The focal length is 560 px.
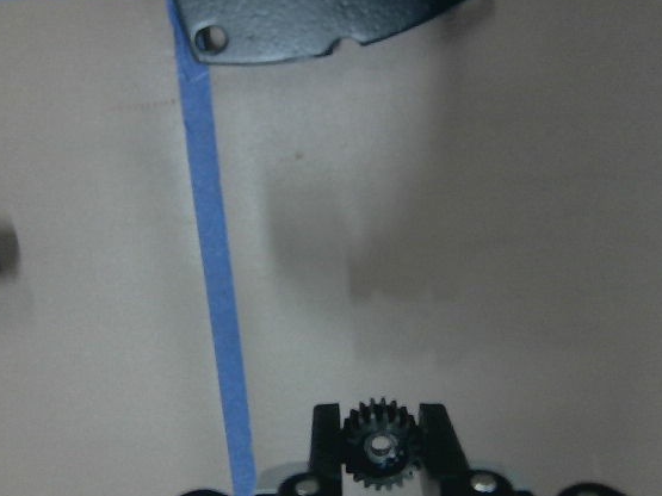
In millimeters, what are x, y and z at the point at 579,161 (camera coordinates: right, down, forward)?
(79, -27, 175)

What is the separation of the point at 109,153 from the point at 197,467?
0.410 feet

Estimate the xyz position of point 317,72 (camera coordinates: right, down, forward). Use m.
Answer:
(-0.004, -0.054, 0.169)

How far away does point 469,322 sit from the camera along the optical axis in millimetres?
196

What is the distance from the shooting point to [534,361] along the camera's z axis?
200 millimetres

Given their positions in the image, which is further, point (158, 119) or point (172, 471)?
point (172, 471)

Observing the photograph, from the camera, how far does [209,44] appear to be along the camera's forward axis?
0.531ft

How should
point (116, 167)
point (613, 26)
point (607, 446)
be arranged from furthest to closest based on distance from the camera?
point (607, 446) → point (116, 167) → point (613, 26)

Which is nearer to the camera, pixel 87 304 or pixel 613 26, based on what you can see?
pixel 613 26

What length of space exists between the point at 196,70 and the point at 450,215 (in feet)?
0.303

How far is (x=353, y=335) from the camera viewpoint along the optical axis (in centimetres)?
20.1

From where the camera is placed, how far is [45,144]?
181 mm

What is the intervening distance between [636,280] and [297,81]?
0.131m

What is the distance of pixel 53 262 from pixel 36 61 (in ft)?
0.221

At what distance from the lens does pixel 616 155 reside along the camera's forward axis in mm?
173

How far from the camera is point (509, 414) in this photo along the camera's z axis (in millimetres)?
206

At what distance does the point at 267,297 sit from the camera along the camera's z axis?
197 mm

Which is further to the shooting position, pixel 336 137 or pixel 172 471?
pixel 172 471

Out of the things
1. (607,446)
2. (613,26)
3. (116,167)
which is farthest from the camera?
(607,446)

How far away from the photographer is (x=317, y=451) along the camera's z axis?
128mm

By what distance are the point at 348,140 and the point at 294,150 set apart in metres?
0.018

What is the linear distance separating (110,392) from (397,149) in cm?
14.0

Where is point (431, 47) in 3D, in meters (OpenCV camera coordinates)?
(0.030, -0.060, 0.164)
